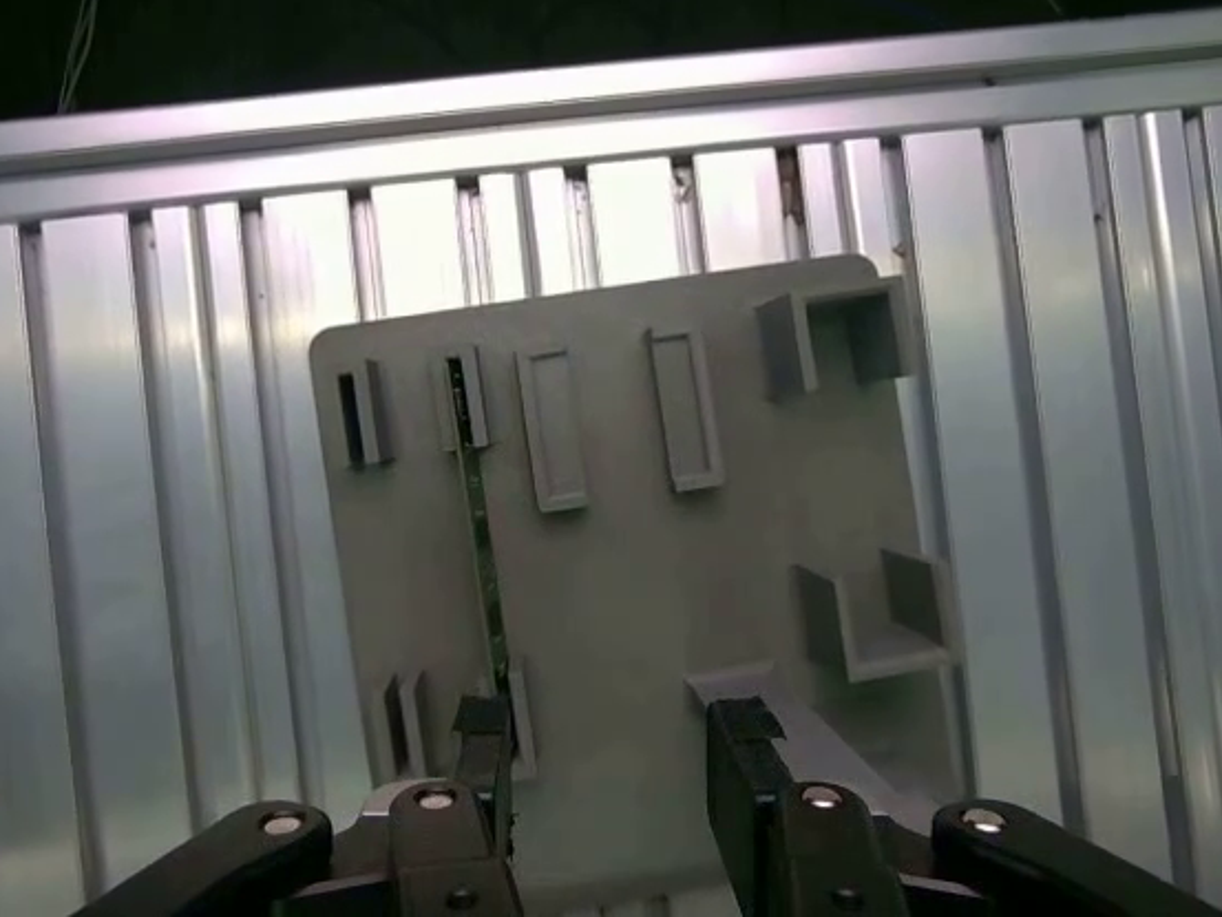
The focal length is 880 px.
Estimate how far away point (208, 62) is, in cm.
114.2
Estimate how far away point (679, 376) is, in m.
0.306
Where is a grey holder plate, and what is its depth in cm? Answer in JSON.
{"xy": [670, 487], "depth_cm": 31.3}
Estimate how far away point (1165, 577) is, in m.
0.327
